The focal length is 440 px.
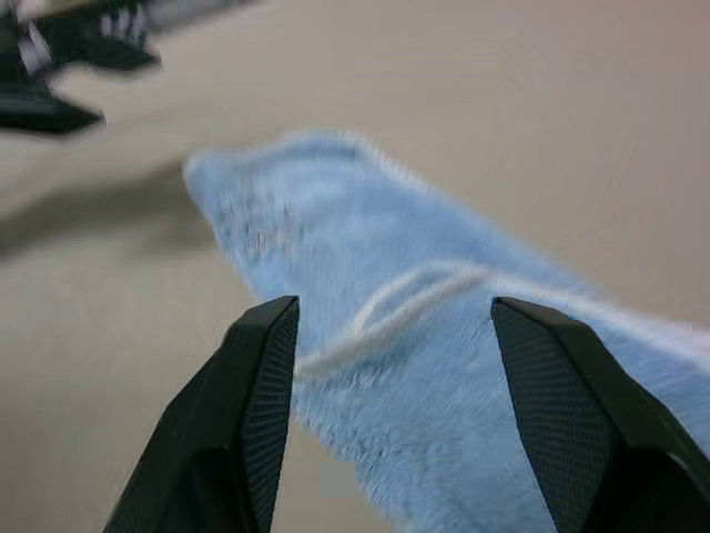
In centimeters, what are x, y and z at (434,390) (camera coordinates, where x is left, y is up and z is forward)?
(-3.3, -4.8, 16.8)

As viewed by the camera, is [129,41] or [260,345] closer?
[260,345]

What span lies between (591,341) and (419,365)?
0.104m

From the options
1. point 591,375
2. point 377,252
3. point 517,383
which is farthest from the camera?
point 377,252

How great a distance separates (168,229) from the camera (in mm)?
271

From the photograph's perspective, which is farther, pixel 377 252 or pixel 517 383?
pixel 377 252

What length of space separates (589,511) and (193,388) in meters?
0.063

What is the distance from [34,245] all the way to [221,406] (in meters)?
0.295

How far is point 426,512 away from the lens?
143mm

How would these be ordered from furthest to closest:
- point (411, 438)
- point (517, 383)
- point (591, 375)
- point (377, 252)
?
point (377, 252) > point (411, 438) > point (517, 383) > point (591, 375)

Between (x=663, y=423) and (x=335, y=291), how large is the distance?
0.162 metres

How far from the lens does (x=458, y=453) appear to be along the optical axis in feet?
0.501

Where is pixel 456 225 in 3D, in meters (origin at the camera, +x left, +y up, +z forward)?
(-0.054, 0.020, 0.220)

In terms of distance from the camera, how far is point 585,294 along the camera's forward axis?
18.0cm

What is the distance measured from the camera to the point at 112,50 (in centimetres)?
25.5

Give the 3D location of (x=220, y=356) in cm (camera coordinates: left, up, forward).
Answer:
(2.1, -1.5, 7.1)

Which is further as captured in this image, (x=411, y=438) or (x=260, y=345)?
(x=411, y=438)

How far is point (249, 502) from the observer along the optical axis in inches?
2.45

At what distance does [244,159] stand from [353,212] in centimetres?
9.9

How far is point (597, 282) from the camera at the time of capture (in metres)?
0.182

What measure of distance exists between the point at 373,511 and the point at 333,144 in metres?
0.217

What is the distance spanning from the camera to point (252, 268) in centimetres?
23.8

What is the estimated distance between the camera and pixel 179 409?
6.5 cm
